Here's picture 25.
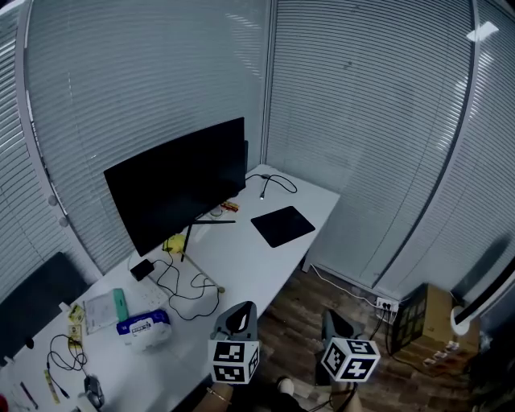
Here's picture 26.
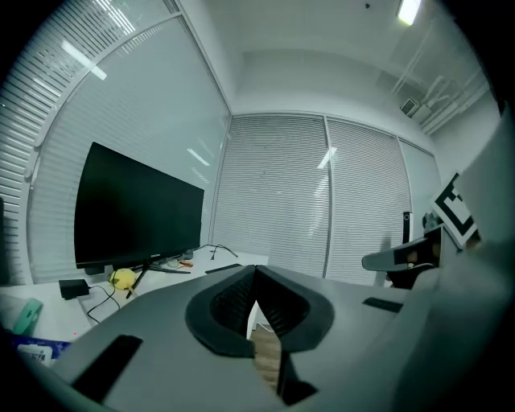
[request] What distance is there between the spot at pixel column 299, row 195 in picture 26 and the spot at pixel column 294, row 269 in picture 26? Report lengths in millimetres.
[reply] 668 millimeters
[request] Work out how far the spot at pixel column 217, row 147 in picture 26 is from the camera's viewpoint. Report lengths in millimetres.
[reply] 1141 millimeters
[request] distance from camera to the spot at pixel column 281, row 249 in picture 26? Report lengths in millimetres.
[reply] 1010 millimeters
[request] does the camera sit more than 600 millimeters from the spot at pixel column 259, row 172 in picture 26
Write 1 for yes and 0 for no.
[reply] 1
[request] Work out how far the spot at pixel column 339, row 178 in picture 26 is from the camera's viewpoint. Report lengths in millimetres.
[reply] 1011 millimeters
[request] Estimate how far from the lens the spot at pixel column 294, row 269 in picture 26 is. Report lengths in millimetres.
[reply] 963 millimeters
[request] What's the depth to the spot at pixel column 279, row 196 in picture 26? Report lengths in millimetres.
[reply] 1084 millimeters
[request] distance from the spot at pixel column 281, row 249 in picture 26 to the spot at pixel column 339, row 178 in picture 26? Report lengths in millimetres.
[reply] 868 millimeters
